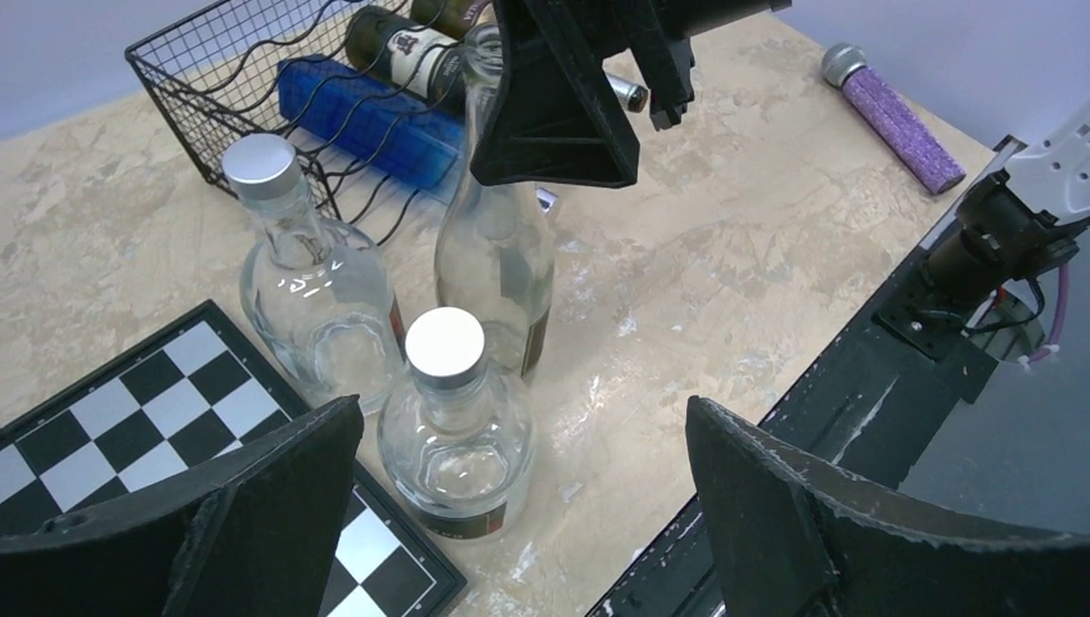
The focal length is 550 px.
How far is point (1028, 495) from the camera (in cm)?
45.7
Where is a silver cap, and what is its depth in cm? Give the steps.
Location: (262, 170)
Edges: (226, 177), (295, 157)
Size in the image = √((295 - 226)² + (177 - 157)²) = 72 px
Physical size ≈ 3.2 cm
Depth = focal length · physical size / size in the image = 550 · 3.2 / 72 = 24.4 cm
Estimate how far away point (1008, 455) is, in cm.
47.4
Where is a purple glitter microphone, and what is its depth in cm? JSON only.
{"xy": [872, 97], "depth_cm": 68.1}
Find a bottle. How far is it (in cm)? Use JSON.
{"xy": [455, 420], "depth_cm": 25.5}
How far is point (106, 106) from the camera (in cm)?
59.1
